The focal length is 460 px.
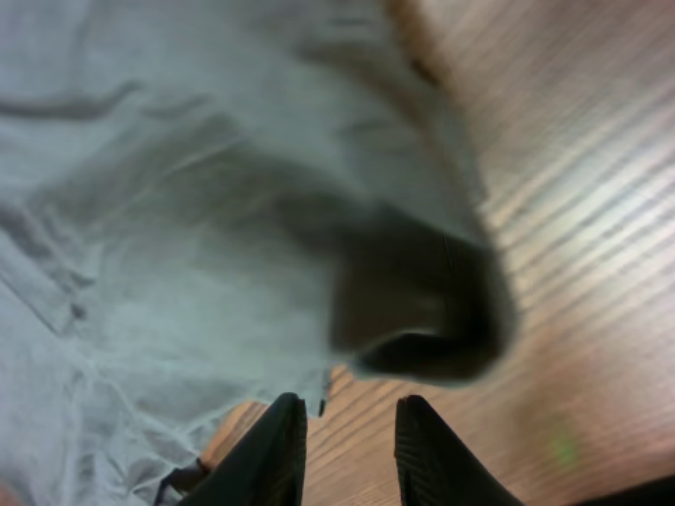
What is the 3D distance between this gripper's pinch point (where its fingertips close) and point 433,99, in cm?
12.4

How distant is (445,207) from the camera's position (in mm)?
195

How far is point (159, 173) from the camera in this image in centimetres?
21.8

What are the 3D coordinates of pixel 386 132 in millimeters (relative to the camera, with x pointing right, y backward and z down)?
(19, -181, -48)

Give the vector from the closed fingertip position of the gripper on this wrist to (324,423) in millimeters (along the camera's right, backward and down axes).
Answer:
(-11, -209, 79)

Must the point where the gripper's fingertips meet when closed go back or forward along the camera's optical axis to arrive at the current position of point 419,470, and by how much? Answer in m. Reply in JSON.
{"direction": "back", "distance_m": 0.025}

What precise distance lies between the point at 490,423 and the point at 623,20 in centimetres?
21.6

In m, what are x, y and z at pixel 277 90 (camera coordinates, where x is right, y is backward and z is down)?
(-0.023, -0.180, -0.064)

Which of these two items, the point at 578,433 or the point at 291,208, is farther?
the point at 578,433

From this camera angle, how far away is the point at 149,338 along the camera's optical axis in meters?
0.277

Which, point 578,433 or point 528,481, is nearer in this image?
point 578,433

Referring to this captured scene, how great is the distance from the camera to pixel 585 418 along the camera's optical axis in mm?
248

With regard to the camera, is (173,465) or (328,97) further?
(173,465)

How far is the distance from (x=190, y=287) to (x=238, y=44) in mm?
130

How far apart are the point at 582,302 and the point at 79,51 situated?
0.246 metres

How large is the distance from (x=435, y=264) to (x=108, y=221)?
16.9 centimetres

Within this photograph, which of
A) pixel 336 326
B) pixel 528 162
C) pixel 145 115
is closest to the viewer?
pixel 528 162

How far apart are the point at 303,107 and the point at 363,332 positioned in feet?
0.386

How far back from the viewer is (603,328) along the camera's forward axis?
212mm

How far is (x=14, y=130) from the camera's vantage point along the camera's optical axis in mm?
221

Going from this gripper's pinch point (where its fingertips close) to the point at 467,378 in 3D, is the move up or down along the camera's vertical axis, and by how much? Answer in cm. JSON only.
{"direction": "down", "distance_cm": 3.5}

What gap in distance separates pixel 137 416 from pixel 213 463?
74 millimetres

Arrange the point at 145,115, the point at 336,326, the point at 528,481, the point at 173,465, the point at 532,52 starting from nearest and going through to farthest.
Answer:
the point at 532,52 < the point at 145,115 < the point at 336,326 < the point at 528,481 < the point at 173,465

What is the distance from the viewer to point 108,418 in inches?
13.78

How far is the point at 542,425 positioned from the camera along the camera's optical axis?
0.259 metres

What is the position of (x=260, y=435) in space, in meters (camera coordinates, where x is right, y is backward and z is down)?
(-0.012, -0.073, 0.029)

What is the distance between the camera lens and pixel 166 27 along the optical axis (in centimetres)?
17.6
